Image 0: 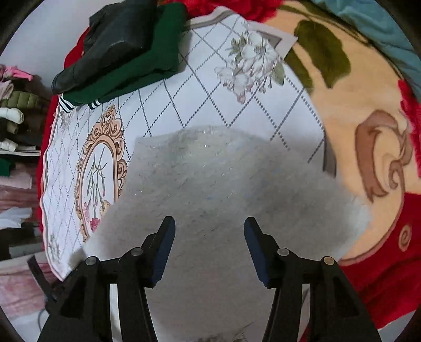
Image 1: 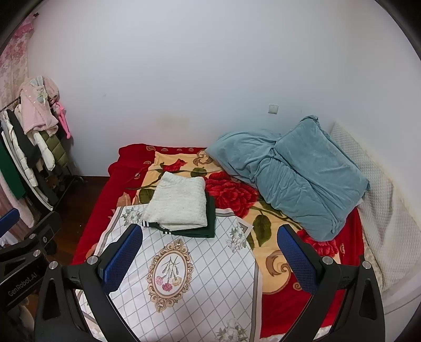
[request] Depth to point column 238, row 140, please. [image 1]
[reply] It's roughly 41.8 inches from the lens.
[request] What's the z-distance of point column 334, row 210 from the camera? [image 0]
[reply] 6.4 inches.
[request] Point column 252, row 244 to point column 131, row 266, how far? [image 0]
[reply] About 3.0 inches.
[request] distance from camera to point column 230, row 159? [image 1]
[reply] 41.7 inches.
